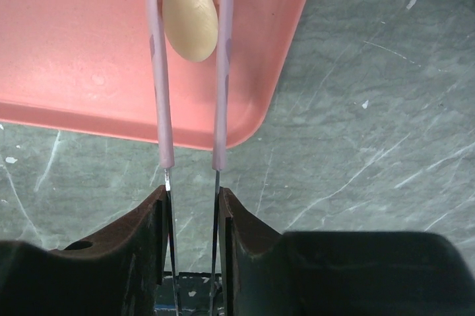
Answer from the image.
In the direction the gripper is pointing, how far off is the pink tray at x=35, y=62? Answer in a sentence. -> Looking down the gripper's axis, the fingertips are behind the pink tray by 2.9 inches.
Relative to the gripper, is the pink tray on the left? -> Yes.
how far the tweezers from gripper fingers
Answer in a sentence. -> The separation between the fingertips and the tweezers measures 3.0 inches.
